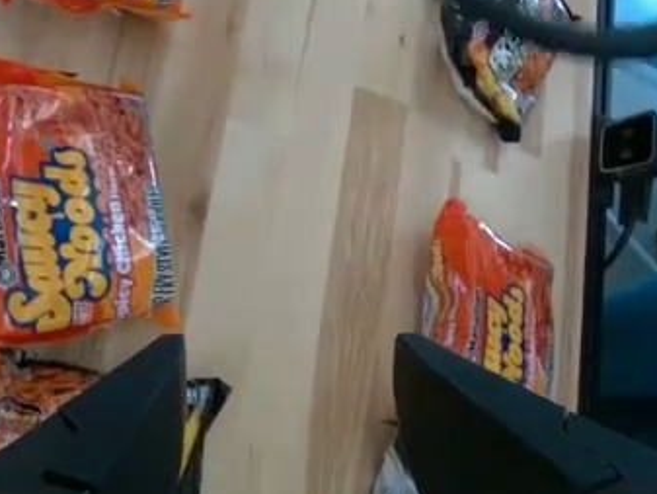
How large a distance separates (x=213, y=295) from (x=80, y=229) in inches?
4.07

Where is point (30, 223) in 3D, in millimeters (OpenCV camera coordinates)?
(-137, -11, 274)

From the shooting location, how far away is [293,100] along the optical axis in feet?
1.388

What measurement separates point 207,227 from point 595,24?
1.365ft

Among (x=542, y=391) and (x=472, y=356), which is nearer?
(x=472, y=356)

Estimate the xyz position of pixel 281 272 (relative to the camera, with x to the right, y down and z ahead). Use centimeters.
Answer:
(-3.1, 1.6, 39.7)

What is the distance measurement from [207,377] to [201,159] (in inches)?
5.21

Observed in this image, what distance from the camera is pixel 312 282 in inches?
16.06

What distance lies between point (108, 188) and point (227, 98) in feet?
0.402

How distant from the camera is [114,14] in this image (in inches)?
14.44

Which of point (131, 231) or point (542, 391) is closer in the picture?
point (131, 231)

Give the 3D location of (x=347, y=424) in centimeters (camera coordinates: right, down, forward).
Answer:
(1.1, 11.2, 40.4)

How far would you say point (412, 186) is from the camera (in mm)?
462

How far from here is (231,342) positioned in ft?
1.221

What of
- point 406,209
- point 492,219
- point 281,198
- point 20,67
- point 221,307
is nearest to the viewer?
point 20,67

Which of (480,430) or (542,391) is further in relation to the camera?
(542,391)

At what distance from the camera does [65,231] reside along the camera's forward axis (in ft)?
0.926

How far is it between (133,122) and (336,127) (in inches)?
6.12

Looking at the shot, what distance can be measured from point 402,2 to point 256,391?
0.307 metres

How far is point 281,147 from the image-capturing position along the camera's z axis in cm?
41.3

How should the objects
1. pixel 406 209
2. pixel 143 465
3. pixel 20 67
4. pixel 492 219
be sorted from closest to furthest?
pixel 143 465 → pixel 20 67 → pixel 406 209 → pixel 492 219

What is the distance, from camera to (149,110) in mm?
369

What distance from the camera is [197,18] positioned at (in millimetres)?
396
